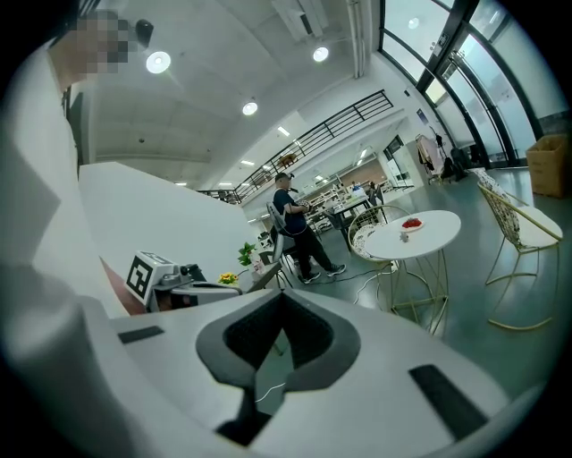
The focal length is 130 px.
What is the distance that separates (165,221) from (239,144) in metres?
4.440

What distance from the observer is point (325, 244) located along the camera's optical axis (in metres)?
3.472

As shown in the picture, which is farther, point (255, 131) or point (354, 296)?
point (255, 131)

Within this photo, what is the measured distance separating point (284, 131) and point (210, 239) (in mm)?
4879

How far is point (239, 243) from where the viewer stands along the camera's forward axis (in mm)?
3466

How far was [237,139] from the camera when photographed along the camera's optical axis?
4.799 metres

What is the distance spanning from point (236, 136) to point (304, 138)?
2704mm

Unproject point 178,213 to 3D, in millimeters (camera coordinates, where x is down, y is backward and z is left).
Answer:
(-241, -2342, 2184)

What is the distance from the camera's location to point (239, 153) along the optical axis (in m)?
5.279

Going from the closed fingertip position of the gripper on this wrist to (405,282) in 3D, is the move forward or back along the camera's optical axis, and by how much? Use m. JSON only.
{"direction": "forward", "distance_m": 0.843}

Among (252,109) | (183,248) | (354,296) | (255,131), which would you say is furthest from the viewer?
(255,131)

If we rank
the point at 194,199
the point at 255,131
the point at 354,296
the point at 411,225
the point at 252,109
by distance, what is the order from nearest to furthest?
the point at 411,225
the point at 354,296
the point at 194,199
the point at 252,109
the point at 255,131

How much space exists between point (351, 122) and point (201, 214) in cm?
545.4

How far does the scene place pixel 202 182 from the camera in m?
6.093

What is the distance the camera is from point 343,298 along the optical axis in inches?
50.72

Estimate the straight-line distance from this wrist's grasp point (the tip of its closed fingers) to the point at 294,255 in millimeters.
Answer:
2767

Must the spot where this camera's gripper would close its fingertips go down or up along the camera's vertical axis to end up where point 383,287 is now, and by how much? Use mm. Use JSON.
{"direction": "down", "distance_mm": 552}

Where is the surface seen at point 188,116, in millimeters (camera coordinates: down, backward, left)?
(-3647, -3220, 3265)

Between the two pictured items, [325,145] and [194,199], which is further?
[325,145]

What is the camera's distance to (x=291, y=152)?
5113 mm

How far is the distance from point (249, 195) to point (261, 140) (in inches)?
98.24

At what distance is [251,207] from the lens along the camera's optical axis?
6.284 m

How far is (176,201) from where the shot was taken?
95.53 inches

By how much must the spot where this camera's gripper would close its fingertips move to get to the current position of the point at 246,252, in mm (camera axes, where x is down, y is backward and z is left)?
(247, -1322, 418)

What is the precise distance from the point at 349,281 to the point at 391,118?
519.3 cm

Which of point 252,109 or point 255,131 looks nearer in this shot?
point 252,109

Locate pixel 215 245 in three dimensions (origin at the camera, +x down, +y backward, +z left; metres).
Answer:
(0.448, -2.768, 1.524)
